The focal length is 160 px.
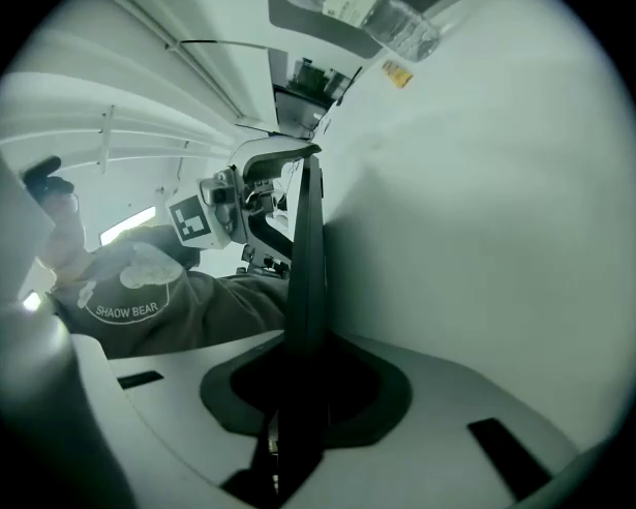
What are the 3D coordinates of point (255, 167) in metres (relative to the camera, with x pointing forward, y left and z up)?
(0.165, 0.074, 0.105)

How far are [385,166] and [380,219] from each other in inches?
2.70

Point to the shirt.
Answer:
(131,302)

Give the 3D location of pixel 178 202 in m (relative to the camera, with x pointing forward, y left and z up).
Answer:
(0.152, 0.176, 0.066)

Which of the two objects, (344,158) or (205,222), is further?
(344,158)

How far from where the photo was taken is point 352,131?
0.27 meters

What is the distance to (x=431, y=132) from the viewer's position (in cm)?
9.6

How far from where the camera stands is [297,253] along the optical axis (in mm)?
110

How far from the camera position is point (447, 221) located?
0.271ft

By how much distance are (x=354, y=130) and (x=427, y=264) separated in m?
0.30

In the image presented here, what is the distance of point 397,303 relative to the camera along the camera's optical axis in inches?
4.05

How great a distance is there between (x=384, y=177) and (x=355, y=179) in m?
0.07

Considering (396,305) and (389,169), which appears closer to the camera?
(396,305)

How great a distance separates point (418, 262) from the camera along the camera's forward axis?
97 mm

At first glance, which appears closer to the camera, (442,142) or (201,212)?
(442,142)

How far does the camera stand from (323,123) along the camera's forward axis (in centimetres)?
59.7

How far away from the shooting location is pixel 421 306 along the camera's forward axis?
0.09 m

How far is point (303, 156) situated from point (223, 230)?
0.14 metres
